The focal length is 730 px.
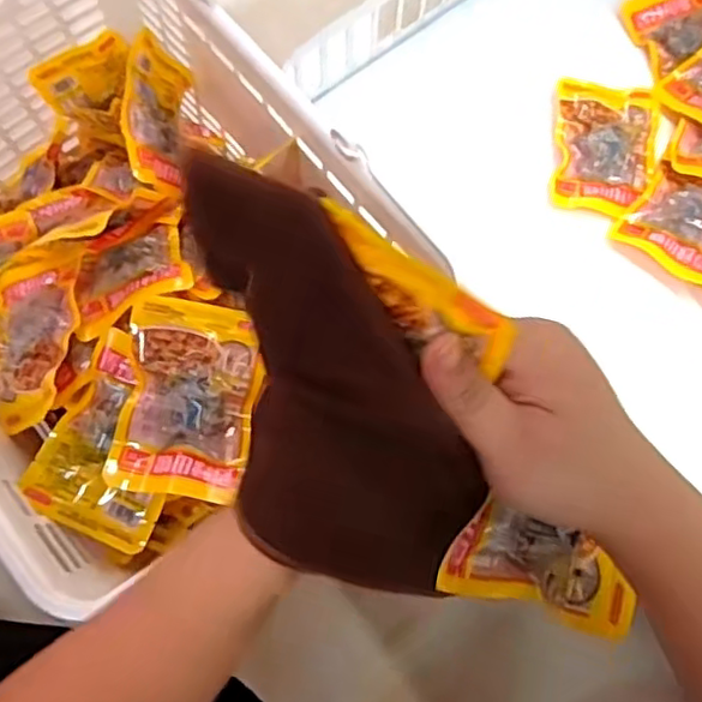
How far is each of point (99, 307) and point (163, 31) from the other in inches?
9.32

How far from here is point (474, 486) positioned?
267 millimetres

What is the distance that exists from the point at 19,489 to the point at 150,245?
17.6 centimetres

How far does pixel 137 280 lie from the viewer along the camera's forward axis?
48.5 cm

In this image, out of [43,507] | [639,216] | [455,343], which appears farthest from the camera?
[639,216]

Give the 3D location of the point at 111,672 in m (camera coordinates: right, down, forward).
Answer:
(-0.096, 0.128, 0.295)

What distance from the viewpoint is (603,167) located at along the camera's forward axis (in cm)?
57.2

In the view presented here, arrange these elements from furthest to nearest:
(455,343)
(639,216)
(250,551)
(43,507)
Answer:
(639,216), (43,507), (250,551), (455,343)

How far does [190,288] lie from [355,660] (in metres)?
0.336

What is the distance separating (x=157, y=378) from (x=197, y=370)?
0.081ft

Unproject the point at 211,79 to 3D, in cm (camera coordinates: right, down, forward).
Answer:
(-10.9, -21.3, 57.4)

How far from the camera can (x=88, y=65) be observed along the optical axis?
604mm

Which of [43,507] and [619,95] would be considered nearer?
[43,507]

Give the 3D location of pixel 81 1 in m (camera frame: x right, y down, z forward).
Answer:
(-0.212, -0.275, 0.575)

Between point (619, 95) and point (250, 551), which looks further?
point (619, 95)

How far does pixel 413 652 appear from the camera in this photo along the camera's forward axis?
60.1 centimetres

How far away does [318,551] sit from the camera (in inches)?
11.15

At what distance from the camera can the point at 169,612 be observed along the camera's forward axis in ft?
0.974

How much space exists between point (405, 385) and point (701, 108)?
47.1 cm

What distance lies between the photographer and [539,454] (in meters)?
0.247

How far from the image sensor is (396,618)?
609mm

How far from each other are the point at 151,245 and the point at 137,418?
0.124m
